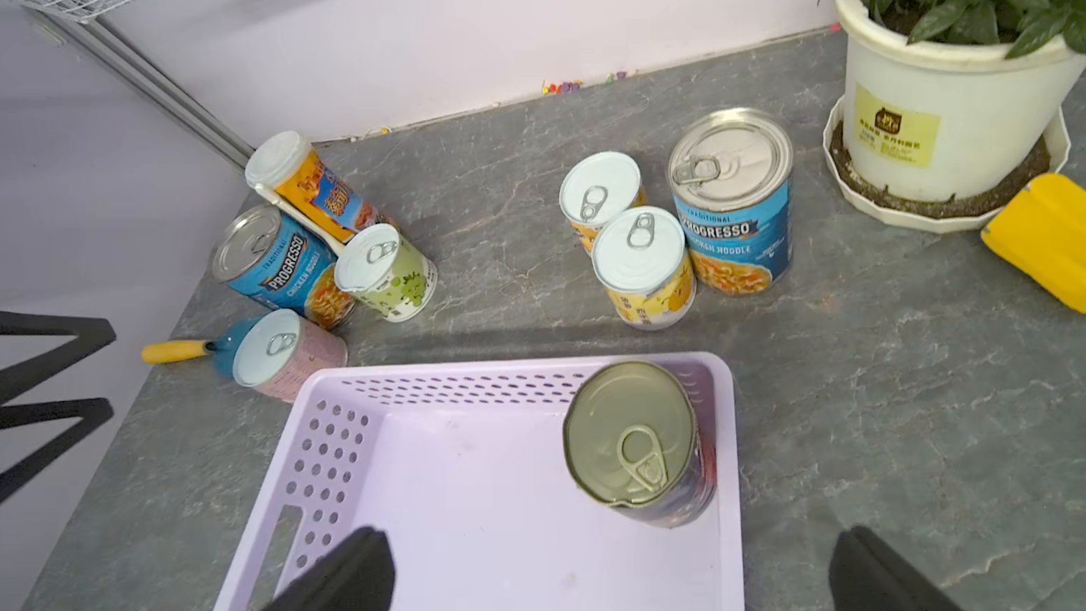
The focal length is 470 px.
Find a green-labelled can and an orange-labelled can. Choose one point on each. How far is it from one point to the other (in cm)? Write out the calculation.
Green-labelled can: pixel (387, 273), depth ≈ 44.4 cm
Orange-labelled can: pixel (310, 184), depth ≈ 44.7 cm
Gap in the image plane ≈ 11.0 cm
Depth gap = 44.7 − 44.4 = 0.3 cm
Total distance = √(gap in the image plane² + depth gap²) = √(11.0² + 0.3²) = 11.0 cm
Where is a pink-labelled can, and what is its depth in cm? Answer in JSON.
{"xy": [289, 353], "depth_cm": 42.9}
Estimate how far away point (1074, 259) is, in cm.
31.3
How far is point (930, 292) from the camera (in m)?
0.341
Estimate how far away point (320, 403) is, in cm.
37.3
